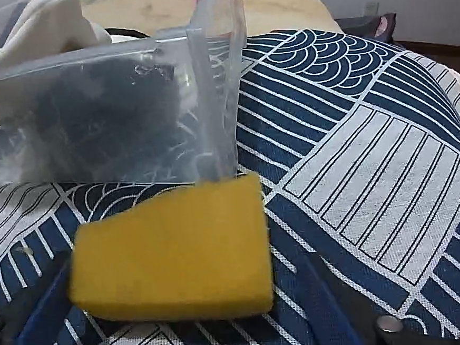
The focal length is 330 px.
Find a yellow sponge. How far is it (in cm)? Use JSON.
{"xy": [173, 253], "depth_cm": 10.1}
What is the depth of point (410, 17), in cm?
132.4
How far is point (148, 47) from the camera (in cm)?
9.0
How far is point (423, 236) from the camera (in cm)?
10.1
